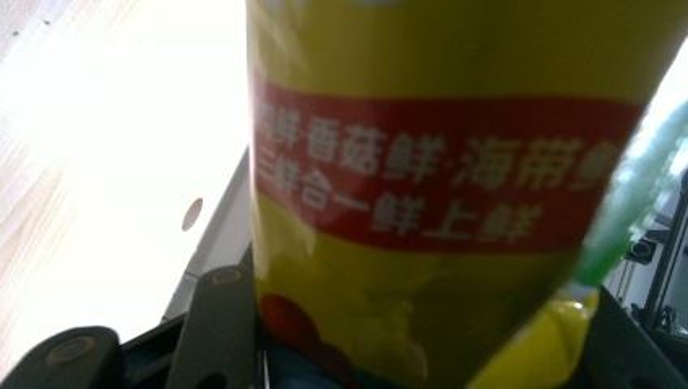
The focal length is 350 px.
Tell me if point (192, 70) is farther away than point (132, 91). Yep
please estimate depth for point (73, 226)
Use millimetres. ~262 mm
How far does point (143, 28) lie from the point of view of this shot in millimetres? ~241 mm
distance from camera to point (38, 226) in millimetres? ~228 mm
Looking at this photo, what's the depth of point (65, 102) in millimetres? ~206 mm
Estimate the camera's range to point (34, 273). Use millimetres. ~245 mm
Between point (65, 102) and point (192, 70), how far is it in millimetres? ~136 mm
